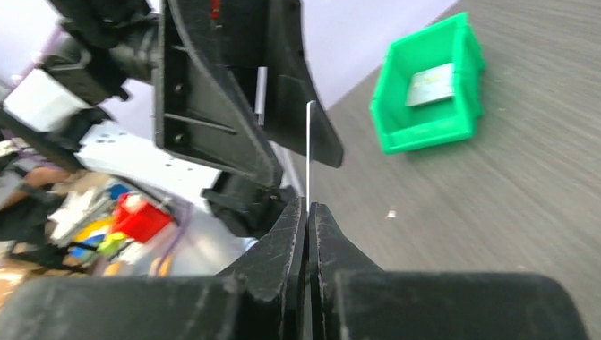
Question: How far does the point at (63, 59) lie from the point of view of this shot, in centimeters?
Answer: 32.1 centimeters

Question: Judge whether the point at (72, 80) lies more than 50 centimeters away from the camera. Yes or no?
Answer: no

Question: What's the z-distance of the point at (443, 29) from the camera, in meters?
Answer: 0.523 meters

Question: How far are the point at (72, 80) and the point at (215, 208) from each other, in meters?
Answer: 0.216 meters

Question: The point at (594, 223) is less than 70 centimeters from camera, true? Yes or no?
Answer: yes

